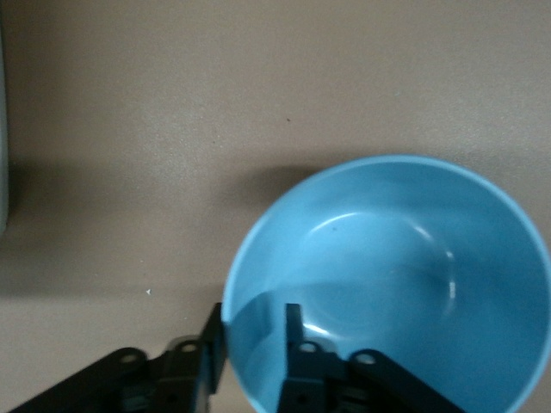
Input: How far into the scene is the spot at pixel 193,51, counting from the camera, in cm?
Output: 17.1cm from the camera.
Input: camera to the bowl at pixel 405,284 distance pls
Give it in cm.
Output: The depth is 17.6cm.
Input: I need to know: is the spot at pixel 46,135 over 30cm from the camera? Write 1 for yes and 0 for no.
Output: 0
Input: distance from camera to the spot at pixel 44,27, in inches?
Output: The camera is 6.6in from the spot at pixel 44,27.
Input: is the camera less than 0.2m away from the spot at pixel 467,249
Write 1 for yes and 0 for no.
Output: 1
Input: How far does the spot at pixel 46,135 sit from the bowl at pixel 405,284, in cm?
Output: I'd say 20.6cm.
